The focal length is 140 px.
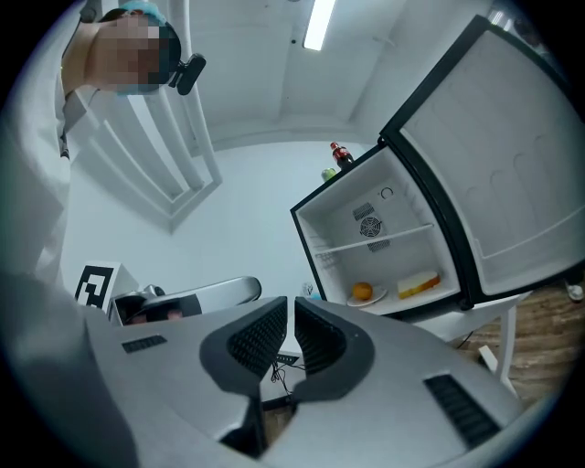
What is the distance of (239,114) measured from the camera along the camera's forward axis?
150.1 cm

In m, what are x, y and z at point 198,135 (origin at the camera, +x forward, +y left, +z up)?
(0.684, 0.626, 0.629)

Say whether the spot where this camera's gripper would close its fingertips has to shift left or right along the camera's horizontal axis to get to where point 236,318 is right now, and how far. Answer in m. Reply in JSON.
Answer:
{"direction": "left", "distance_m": 0.027}

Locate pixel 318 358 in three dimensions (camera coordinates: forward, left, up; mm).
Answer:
(70, -16, -83)

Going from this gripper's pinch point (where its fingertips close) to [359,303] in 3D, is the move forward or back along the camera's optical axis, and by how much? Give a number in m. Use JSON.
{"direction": "forward", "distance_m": 0.287}

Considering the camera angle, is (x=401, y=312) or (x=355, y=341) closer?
(x=355, y=341)

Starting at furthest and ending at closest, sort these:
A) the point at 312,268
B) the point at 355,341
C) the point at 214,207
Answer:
1. the point at 214,207
2. the point at 312,268
3. the point at 355,341

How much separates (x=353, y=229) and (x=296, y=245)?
0.527 meters

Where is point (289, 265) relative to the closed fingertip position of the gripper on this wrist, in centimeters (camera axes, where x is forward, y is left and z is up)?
(84.3, 3.0, -18.5)

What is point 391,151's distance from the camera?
0.282 metres

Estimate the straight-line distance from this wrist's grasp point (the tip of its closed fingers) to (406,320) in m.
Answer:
0.377

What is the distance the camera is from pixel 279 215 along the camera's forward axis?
1093 mm

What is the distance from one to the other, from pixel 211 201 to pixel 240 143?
2.959 feet

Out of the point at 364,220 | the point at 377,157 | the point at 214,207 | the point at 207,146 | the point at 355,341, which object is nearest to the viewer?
the point at 355,341

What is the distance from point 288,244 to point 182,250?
2.678ft

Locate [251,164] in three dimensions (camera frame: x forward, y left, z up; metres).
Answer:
(1.292, 0.437, 0.693)

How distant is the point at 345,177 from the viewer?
1.243 feet

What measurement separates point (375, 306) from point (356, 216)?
1.147 ft

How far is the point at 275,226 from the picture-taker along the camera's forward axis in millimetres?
1051

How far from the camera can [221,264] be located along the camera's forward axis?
0.882 metres

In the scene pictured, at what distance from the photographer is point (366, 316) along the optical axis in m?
0.070

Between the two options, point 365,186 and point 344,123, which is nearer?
point 365,186

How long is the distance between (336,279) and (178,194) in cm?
146.4

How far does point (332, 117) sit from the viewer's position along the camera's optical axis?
2011 millimetres

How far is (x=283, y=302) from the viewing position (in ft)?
0.326

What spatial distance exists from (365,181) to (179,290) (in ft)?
4.093
